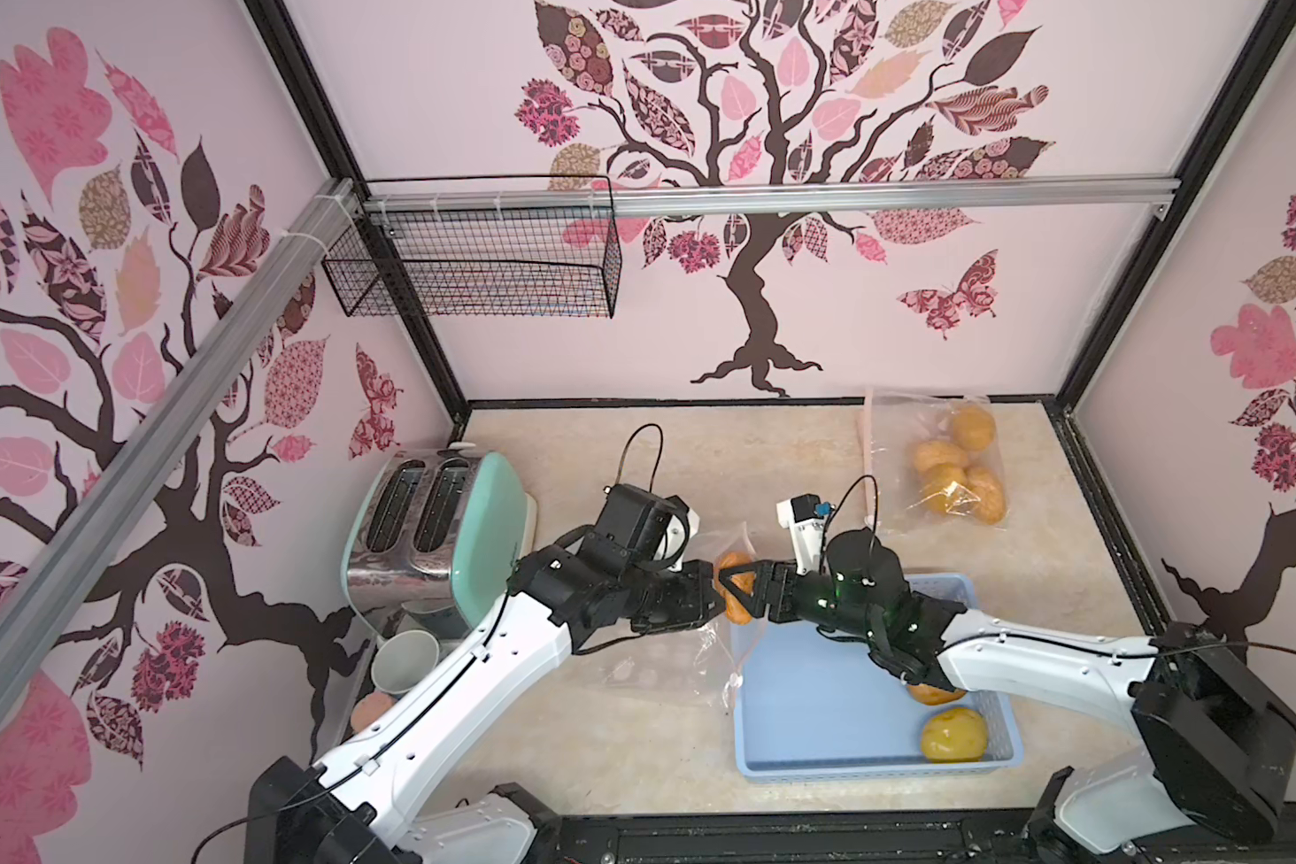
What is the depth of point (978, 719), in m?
0.82
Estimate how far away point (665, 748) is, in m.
0.84
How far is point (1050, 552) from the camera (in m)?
1.03
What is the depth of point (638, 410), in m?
1.23
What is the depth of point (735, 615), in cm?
76.7
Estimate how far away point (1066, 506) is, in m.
1.09
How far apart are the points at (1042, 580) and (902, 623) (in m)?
0.44
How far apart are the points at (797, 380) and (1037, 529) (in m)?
0.50
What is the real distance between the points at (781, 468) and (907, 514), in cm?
23.8
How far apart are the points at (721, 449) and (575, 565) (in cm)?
63.3
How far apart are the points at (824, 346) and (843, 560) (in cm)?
64.9
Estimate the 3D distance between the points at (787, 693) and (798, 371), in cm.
61.0
